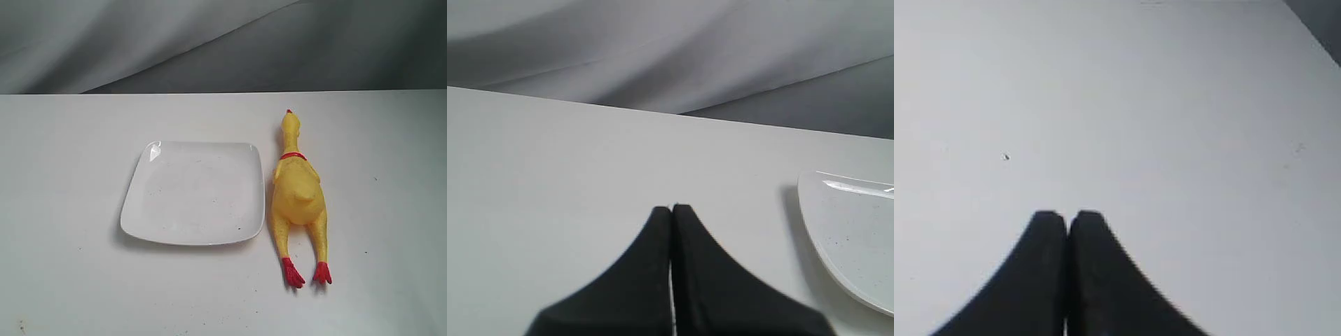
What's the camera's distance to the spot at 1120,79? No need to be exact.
That's 52 cm.

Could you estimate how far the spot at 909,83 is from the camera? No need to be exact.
Approximately 48 cm.

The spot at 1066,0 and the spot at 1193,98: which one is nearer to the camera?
The spot at 1193,98, by the look of it.

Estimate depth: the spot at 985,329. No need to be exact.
Its depth is about 7 cm.

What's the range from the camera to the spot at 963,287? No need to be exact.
About 34 cm from the camera.

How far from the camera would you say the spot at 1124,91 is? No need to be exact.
Looks like 51 cm.

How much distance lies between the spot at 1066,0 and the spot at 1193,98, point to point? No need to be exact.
21 cm

